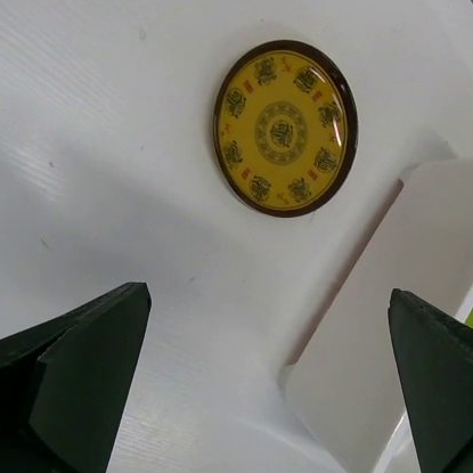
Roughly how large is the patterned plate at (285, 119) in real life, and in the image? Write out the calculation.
Real span ~ 14.8 cm
Opposite edges: (285, 41), (285, 215)
Apparent span = 215 - 41 = 174 px
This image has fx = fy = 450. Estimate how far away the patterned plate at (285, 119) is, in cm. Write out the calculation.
Depth = focal length * real span / apparent span = 450 * 14.8 / 174 = 38.3 cm
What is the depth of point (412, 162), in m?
0.50
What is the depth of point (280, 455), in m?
0.47
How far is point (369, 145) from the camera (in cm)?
46.1
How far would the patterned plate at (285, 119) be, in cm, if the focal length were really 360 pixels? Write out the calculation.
Depth = focal length * real span / apparent span = 360 * 14.8 / 174 = 30.6 cm
